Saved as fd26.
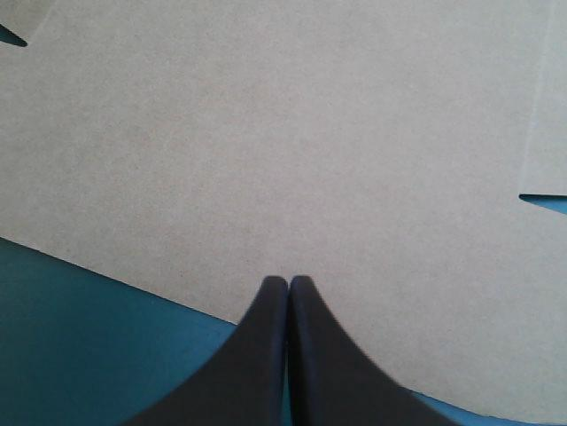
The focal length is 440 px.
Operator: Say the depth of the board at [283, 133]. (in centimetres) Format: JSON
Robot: {"estimate_cm": 22.7}
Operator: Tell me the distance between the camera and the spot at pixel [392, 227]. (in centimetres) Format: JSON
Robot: {"estimate_cm": 21.1}
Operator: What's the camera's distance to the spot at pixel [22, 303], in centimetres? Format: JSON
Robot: {"estimate_cm": 19.9}
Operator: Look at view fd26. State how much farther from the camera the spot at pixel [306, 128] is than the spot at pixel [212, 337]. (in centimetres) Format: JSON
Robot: {"estimate_cm": 3.4}
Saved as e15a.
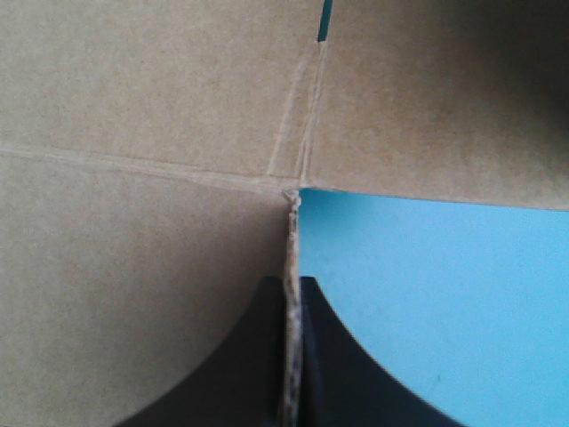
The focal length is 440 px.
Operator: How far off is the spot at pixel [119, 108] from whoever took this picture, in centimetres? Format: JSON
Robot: {"estimate_cm": 22.0}
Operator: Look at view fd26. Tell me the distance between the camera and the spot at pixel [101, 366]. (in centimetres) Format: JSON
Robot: {"estimate_cm": 19.1}
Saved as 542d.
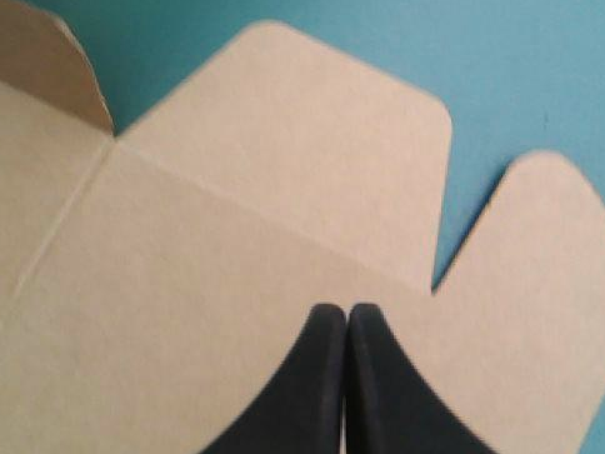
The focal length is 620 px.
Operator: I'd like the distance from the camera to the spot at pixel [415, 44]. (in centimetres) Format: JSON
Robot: {"estimate_cm": 32.6}
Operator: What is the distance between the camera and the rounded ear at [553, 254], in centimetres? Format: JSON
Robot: {"estimate_cm": 31.9}
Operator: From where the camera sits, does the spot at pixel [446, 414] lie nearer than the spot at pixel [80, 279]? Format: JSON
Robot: {"estimate": true}
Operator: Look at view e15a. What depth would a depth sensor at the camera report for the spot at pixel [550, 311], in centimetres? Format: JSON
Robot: {"estimate_cm": 27.5}
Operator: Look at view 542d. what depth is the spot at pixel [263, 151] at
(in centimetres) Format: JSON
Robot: {"estimate_cm": 32.3}
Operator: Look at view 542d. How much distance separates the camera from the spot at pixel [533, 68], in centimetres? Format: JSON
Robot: {"estimate_cm": 32.6}
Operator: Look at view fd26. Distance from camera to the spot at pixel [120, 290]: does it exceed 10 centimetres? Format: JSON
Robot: {"estimate": true}
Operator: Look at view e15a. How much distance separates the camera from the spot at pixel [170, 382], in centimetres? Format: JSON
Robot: {"estimate_cm": 20.1}
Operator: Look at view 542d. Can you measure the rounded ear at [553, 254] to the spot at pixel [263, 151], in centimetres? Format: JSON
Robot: {"estimate_cm": 16.1}
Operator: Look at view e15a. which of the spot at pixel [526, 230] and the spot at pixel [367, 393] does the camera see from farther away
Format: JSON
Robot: {"estimate": "spot at pixel [526, 230]"}
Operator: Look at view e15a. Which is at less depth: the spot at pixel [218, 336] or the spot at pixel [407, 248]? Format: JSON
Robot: {"estimate": "spot at pixel [218, 336]"}
